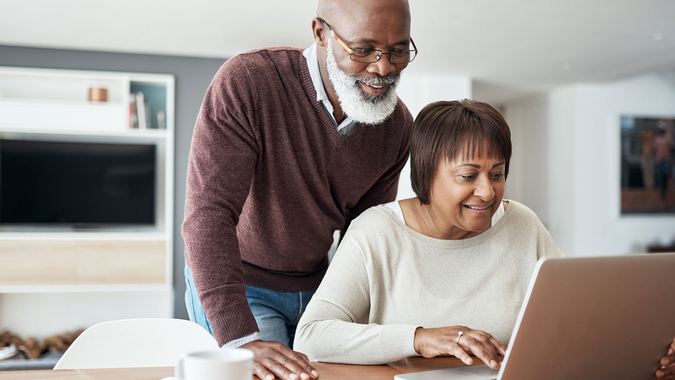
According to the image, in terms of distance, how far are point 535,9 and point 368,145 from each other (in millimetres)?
2995

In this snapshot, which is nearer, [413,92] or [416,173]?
[416,173]

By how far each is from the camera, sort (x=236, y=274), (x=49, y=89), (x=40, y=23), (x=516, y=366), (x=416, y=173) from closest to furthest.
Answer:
1. (x=516, y=366)
2. (x=236, y=274)
3. (x=416, y=173)
4. (x=40, y=23)
5. (x=49, y=89)

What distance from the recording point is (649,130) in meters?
6.87

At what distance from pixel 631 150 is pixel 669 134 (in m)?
0.47

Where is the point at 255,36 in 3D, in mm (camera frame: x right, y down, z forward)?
(-660, -1242, 4881)

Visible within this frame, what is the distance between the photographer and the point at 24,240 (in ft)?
16.7

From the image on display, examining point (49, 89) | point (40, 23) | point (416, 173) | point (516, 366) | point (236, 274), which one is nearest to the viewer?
point (516, 366)

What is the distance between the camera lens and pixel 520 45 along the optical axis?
16.4ft

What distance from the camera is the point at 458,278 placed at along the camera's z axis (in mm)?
1320

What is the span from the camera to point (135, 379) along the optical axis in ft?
3.05

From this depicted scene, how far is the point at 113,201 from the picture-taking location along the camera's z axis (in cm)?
548

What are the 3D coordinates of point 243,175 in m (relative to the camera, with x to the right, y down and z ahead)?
(-0.20, -0.03, 1.30)

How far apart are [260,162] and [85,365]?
58 cm

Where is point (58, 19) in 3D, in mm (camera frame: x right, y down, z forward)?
(-2044, -1254, 4490)

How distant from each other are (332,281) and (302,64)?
1.80ft

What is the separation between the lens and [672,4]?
3973 mm

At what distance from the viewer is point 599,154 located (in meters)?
6.90

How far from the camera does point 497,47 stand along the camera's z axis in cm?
509

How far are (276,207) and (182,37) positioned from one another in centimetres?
380

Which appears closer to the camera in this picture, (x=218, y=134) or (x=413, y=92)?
(x=218, y=134)

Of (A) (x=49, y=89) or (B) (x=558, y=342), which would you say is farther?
(A) (x=49, y=89)

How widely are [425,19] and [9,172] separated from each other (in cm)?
379
